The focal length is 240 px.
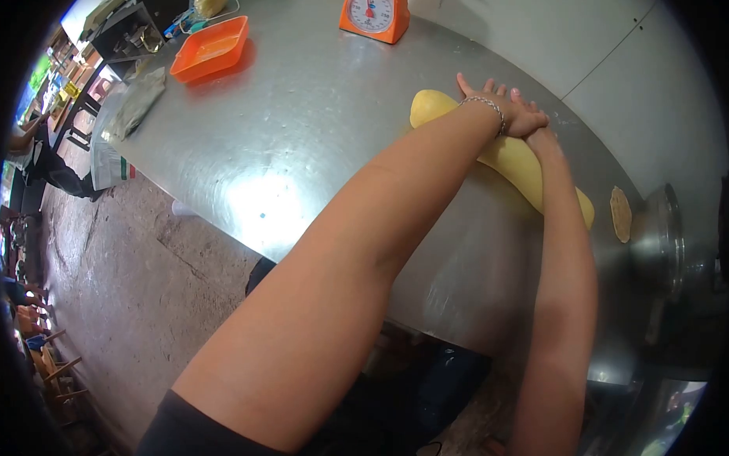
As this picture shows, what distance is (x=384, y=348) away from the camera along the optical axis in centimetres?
53.5

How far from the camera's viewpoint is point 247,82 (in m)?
0.328

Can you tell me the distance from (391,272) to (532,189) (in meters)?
0.277

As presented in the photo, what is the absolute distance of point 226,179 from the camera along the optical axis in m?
0.293

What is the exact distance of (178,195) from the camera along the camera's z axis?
0.932ft

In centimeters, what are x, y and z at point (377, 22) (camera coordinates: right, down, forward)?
(2.3, -38.3, 32.7)

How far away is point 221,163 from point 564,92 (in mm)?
717

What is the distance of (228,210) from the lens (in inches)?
11.38

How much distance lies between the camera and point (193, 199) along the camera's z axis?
0.285 m

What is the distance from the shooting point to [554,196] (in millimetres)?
256

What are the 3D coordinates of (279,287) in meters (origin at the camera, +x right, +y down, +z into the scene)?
(-0.053, 0.037, 0.141)

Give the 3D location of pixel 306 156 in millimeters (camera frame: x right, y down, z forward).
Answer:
(-78, -95, 306)

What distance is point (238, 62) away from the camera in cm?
33.0

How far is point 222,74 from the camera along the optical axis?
32.5 cm

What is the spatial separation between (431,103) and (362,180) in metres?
0.189
